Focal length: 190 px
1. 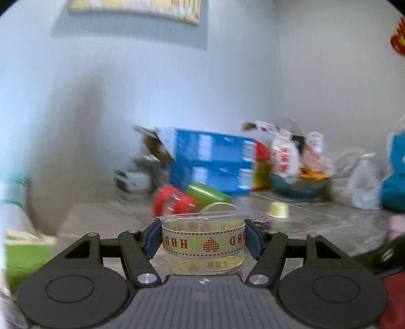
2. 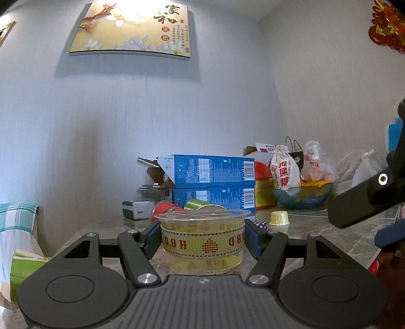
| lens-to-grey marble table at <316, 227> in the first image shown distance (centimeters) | 33.4 |
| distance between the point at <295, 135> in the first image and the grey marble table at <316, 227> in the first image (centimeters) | 78.1 |
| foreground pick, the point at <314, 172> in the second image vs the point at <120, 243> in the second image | point at <120, 243> in the second image |
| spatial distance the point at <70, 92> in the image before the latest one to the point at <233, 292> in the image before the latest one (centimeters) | 83.3 |
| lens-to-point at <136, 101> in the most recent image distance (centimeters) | 79.4 |
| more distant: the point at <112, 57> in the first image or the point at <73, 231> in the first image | point at <112, 57> in the first image |
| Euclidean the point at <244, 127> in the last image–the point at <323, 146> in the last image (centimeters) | 48.2 |
